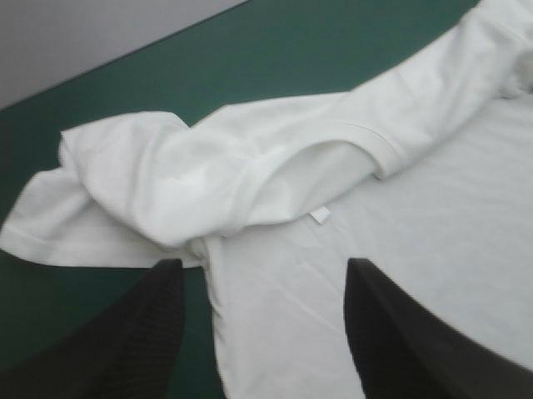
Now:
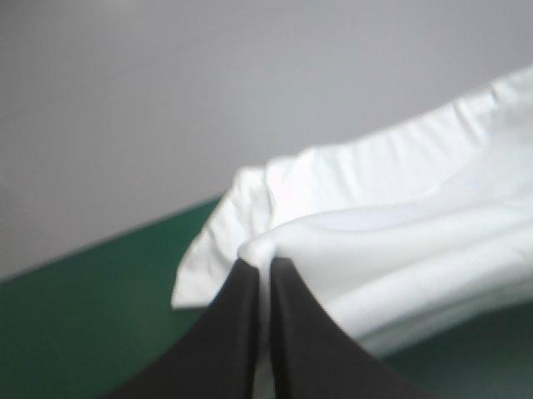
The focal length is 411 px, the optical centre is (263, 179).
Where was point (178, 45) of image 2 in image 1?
out of view
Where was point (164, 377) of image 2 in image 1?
on the gripper
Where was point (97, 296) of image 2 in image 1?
out of view
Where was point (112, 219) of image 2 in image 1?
out of view
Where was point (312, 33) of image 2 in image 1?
out of view
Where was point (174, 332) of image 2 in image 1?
out of view
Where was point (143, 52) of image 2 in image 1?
out of view
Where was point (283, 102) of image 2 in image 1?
out of view
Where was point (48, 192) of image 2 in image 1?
out of view
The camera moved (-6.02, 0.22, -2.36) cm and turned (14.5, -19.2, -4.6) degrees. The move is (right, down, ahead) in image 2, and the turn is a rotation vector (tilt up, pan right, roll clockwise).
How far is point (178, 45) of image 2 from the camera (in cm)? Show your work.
In image 1: out of view, so can't triangulate
Depth by eye ≈ 73.0 cm
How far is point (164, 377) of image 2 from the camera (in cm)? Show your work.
In image 1: it moves with the camera, so can't triangulate
Depth by eye ≈ 6.3 cm
